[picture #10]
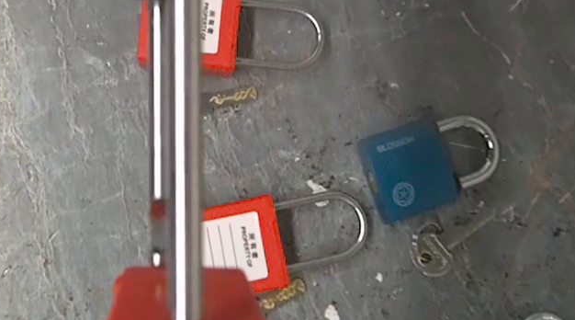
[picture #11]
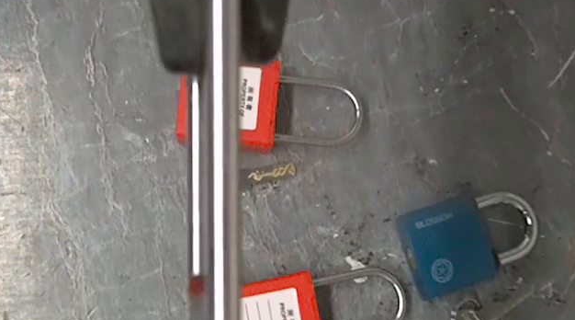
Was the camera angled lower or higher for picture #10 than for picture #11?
lower
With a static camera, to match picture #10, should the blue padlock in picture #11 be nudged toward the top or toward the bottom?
toward the top
